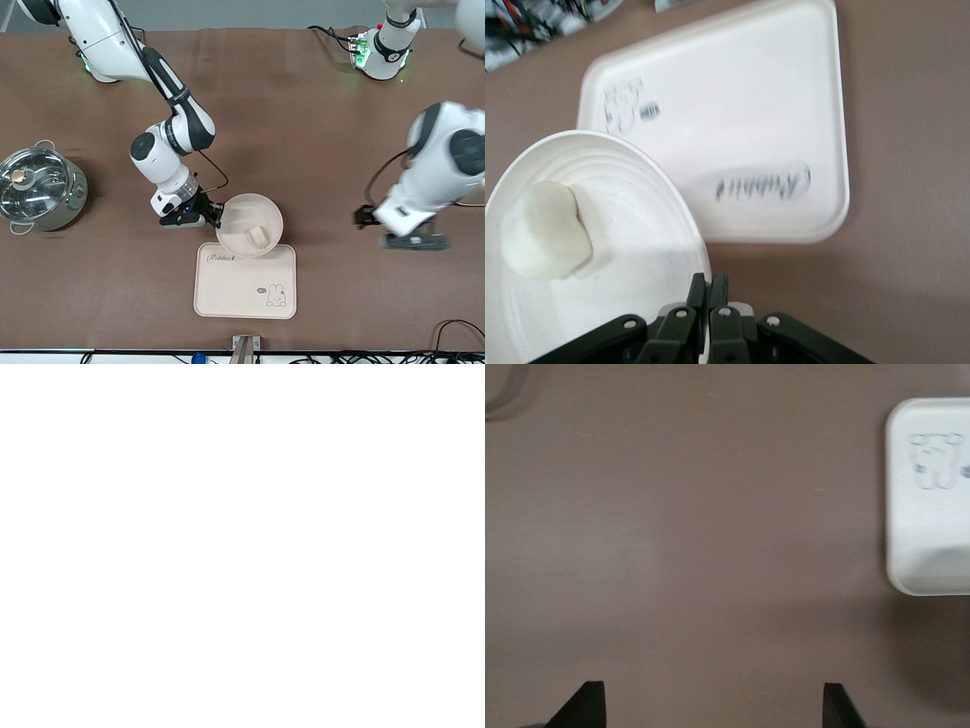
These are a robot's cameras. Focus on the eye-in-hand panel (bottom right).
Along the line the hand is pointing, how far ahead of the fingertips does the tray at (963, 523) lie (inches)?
Around 10.5in forward.
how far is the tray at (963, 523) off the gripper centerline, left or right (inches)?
Just about 10.7in to the right.
